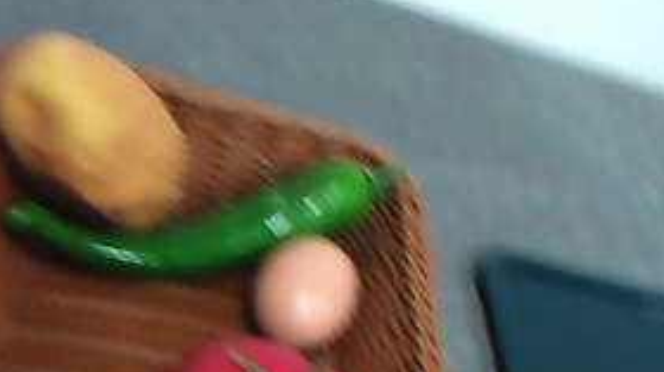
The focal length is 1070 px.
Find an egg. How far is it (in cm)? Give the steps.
Position in the image: (304, 292)
Edges: (252, 293), (359, 293)
Span in pixels = 359 − 252 = 107 px
Real span ≈ 4.4 cm
Depth = focal length × real span ÷ span in pixels = 1070 × 4.4 ÷ 107 = 44.0 cm
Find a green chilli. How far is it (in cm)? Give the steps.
Position in the image: (209, 228)
Edges: (52, 246), (378, 200)
Span in pixels = √((378 − 52)² + (246 − 200)²) = 329 px
Real span ≈ 14.3 cm
Depth = focal length × real span ÷ span in pixels = 1070 × 14.3 ÷ 329 = 46.5 cm
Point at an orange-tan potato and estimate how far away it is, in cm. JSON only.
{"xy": [91, 124], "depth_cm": 39.8}
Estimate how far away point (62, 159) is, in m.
0.403
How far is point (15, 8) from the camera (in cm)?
57.3
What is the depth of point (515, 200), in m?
0.652
